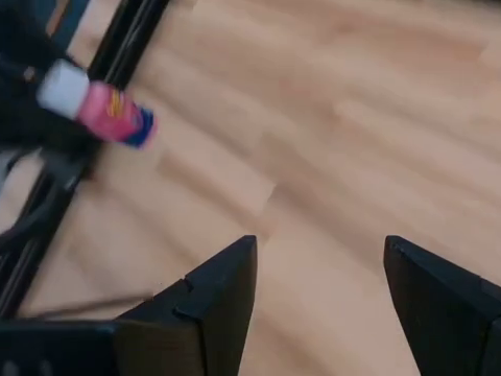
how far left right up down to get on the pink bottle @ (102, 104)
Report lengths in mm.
Left by 158 millimetres, up by 26 millimetres

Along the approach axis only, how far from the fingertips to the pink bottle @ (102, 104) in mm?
171 millimetres

